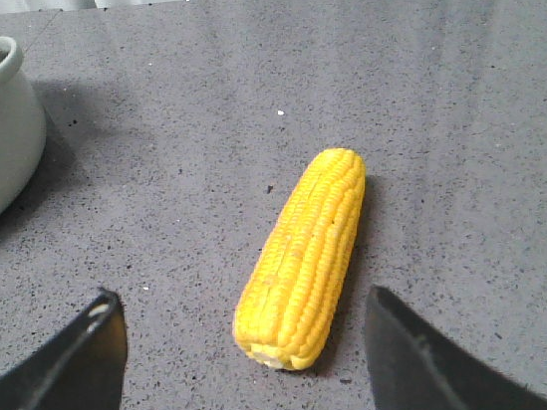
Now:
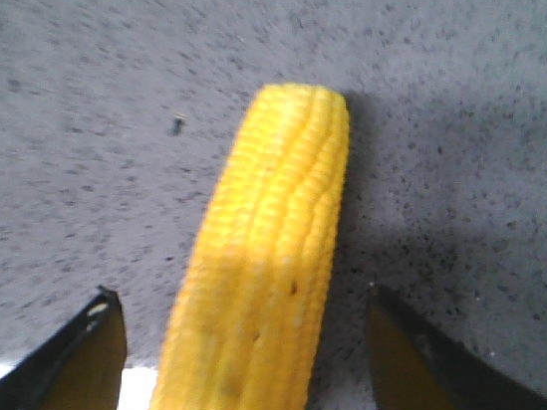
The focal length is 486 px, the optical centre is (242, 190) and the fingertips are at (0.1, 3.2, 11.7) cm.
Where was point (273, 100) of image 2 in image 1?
[323, 153]
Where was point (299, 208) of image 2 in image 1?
[336, 189]
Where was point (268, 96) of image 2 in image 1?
[321, 153]
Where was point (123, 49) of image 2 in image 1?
[241, 157]
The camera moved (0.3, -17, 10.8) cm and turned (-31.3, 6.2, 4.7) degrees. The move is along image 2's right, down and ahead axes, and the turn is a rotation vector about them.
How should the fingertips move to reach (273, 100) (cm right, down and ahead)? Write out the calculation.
Same point in image 1: (323, 153)
Lens distortion: small
Corrected for the turn = (323, 153) rotated by (31.3, -6.2, -4.7) degrees = (264, -162)
Shift in y = -162 - 100 = -262 px
Pixels from centre = -162 - 190 = -352 px
Depth = (focal length * move down - pixels from centre * move ahead) / shift = (486 * (-17) - (-352) * 10.8) / (-262) = (-8262 - (-3801.6)) / (-262) = -4460.4 / (-262) = 17.0 cm
Right of the camera = (x - centre x) * depth / focal length = (273 - 242) * 17.0 / 486 = 1.1 cm
Down from the camera = (y - centre y) * depth / focal length = (100 - 190) * 17.0 / 486 = -3.1 cm
From the fingertips = (right, down, depth) - fingertips = (1.1, -3.1, 17.0) - (0.1, 3.2, 11.7) = (1.0, -6.3, 5.3) cm
Between the fingers? no
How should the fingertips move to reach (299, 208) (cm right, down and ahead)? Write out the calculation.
Same point in image 1: (336, 189)
Lens distortion: small
Corrected for the turn = (336, 189) rotated by (31.3, -6.2, -4.7) degrees = (280, -112)
Shift in y = -112 - 208 = -320 px
Pixels from centre = -112 - 190 = -302 px
Depth = (focal length * move down - pixels from centre * move ahead) / shift = (486 * (-17) - (-302) * 10.8) / (-320) = (-8262 - (-3261.6)) / (-320) = -5000.4 / (-320) = 15.6 cm
Right of the camera = (x - centre x) * depth / focal length = (299 - 242) * 15.6 / 486 = 1.8 cm
Down from the camera = (y - centre y) * depth / focal length = (208 - 190) * 15.6 / 486 = 0.6 cm
From the fingertips = (right, down, depth) - fingertips = (1.8, 0.6, 15.6) - (0.1, 3.2, 11.7) = (1.7, -2.6, 3.9) cm
Between the fingers? no
